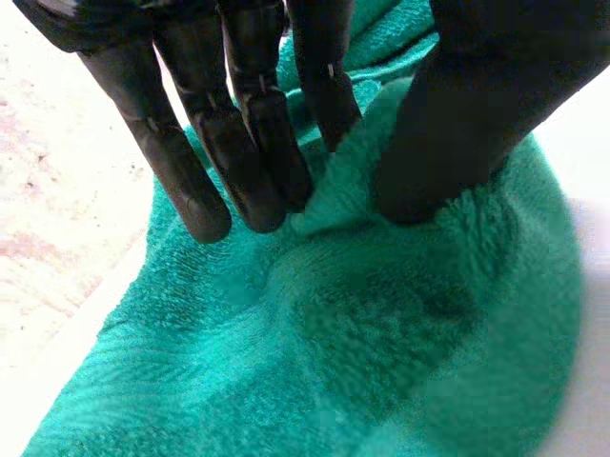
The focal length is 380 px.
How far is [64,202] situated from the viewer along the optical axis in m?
0.515

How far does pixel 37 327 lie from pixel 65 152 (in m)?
0.239

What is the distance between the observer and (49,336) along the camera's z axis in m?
0.484

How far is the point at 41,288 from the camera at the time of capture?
1.594ft

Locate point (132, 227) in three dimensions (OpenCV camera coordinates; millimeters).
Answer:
(-264, -7, 567)

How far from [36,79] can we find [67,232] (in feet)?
0.712

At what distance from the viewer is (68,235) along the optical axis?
20.18 inches

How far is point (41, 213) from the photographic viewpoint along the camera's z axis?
1.629 feet

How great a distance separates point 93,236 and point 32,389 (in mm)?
234

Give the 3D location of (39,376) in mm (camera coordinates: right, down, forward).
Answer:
(-269, 147, 375)

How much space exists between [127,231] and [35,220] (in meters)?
0.114

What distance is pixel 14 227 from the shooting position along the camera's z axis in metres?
0.476

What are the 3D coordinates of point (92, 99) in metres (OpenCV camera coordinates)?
(-0.319, -0.198, 0.555)

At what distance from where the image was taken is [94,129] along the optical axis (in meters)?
0.551

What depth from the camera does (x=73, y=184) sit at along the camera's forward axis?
0.525m

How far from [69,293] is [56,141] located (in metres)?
0.213

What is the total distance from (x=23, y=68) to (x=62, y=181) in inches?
6.31

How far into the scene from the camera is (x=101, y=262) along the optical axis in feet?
1.754
